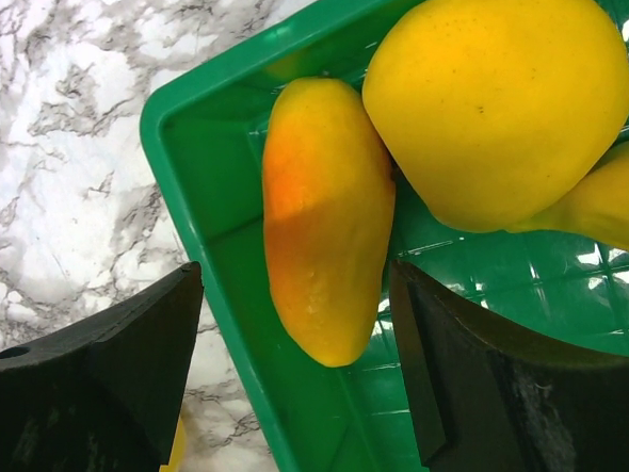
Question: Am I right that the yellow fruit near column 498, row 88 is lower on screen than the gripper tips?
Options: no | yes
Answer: no

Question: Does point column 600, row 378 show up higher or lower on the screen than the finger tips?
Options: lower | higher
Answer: lower

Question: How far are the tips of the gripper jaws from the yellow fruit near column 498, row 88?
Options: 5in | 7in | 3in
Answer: 3in

